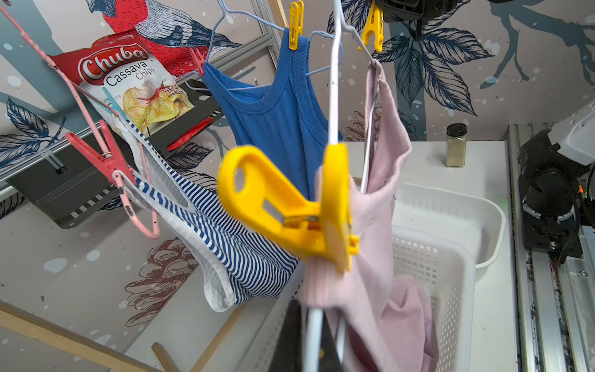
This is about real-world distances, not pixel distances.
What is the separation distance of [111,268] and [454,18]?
104.8 cm

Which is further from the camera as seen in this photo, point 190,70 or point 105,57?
point 190,70

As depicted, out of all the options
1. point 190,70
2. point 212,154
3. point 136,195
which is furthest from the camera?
point 212,154

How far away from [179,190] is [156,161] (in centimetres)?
6.7

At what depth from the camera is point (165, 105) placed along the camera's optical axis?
0.496m

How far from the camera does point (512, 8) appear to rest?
0.515 meters

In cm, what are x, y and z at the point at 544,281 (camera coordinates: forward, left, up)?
(37.7, -40.6, -14.7)

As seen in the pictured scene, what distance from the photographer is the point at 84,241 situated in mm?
533

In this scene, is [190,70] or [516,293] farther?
[190,70]

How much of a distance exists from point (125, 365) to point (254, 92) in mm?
476

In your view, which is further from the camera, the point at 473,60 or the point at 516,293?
the point at 473,60

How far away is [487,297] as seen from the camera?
390mm

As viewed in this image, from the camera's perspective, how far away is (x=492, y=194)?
1.725ft

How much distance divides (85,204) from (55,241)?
0.655 feet

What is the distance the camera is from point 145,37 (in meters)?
0.573

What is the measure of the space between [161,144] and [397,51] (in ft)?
2.285

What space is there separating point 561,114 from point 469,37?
1.013 feet

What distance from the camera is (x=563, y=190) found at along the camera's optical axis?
1.199 ft

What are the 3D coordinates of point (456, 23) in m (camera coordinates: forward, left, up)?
(0.580, -0.415, 0.399)

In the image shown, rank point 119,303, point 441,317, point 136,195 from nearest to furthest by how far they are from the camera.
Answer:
point 136,195
point 441,317
point 119,303

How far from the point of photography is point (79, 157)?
1.510 ft

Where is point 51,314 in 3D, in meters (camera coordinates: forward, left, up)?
(0.499, 0.519, -0.252)

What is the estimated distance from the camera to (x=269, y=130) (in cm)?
46.4
